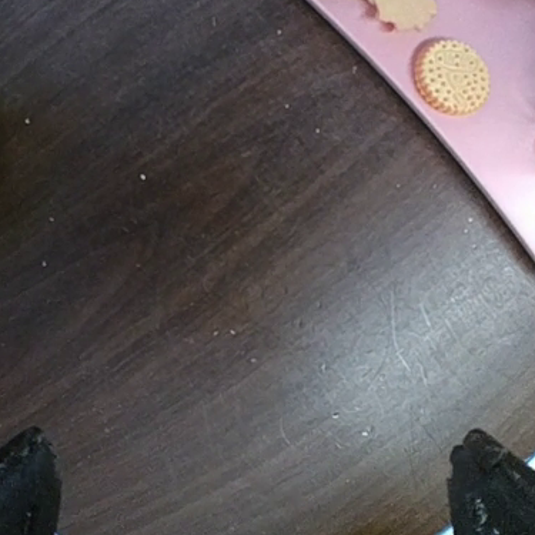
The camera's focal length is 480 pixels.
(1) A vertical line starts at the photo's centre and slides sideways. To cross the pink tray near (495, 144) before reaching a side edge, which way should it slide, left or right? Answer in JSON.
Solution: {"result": "right"}
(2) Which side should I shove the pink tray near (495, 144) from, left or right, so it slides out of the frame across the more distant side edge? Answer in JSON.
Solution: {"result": "right"}
